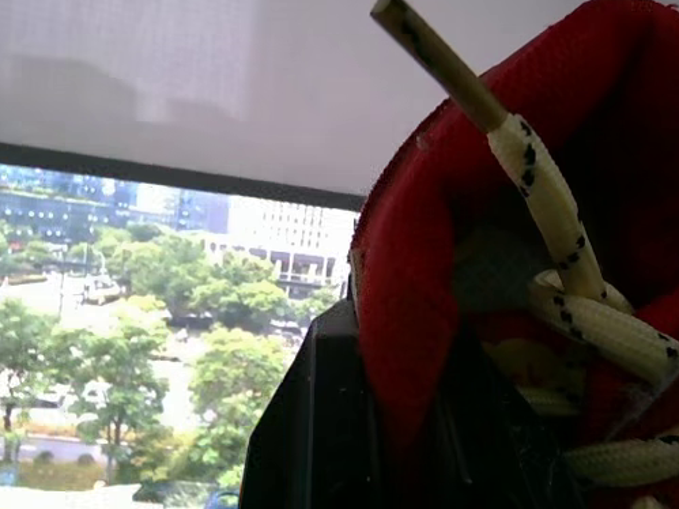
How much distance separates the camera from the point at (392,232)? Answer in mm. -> About 65 mm
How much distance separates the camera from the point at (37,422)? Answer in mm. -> About 794 mm
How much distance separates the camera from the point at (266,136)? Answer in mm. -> About 870 mm
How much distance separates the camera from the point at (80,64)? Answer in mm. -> About 784 mm
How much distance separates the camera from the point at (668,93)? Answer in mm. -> About 72 mm
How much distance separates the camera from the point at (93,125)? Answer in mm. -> About 796 mm
